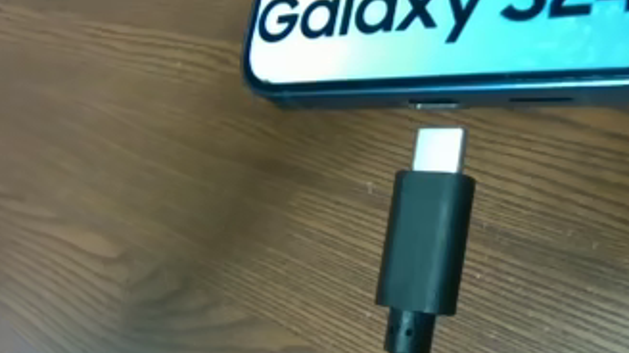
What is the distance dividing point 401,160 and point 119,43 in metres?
0.306

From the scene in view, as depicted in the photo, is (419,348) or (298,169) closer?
(419,348)

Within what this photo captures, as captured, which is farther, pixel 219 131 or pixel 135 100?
pixel 135 100

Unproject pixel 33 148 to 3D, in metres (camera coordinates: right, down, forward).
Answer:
(-0.237, -0.022, 0.574)

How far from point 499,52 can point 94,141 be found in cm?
47.7

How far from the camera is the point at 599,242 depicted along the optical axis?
0.258 m

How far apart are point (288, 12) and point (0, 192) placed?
54.5 cm

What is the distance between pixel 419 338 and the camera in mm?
86

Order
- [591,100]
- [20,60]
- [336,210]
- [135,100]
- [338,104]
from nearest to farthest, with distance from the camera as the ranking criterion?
1. [591,100]
2. [338,104]
3. [336,210]
4. [135,100]
5. [20,60]

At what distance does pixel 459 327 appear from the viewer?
0.285 meters

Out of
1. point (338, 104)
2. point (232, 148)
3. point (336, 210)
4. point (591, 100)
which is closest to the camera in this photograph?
point (591, 100)

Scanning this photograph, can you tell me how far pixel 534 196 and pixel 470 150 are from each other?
0.044 m

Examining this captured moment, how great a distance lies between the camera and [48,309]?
48.9cm

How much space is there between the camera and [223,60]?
0.456 metres

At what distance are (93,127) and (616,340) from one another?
0.428 m

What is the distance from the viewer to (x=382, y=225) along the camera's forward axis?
0.331m

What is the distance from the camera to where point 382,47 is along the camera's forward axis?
0.097m

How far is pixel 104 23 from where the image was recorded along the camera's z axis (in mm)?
567

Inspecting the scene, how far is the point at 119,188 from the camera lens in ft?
1.582

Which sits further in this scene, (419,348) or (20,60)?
(20,60)

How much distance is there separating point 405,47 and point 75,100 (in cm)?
50.9

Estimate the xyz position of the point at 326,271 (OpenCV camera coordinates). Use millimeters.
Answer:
(8, 52, 343)

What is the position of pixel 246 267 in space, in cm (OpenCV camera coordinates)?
(-3.9, 5.5, 38.1)
